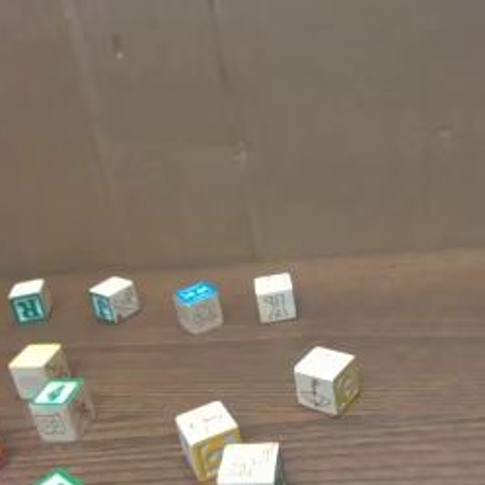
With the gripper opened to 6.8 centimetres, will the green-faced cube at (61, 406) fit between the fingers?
yes

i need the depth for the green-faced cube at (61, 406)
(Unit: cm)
About 41.7 centimetres from the camera.

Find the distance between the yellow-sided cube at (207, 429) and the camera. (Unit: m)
The yellow-sided cube at (207, 429) sits about 0.369 metres away.

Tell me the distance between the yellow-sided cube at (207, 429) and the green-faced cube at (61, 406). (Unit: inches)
Close to 4.4 inches.

